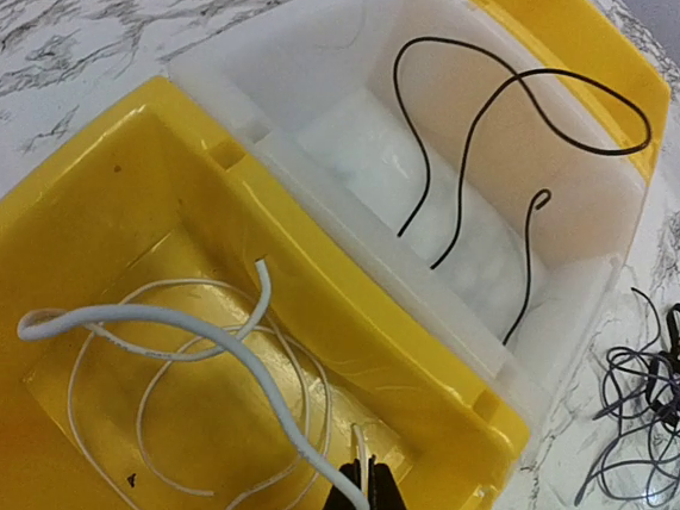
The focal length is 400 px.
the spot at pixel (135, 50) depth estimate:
18.4 centimetres
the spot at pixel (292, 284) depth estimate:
10.2 centimetres
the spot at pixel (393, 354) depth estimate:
8.9 centimetres
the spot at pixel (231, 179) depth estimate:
9.1 centimetres
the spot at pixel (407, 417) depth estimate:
12.1 centimetres
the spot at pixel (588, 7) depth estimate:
18.2 centimetres
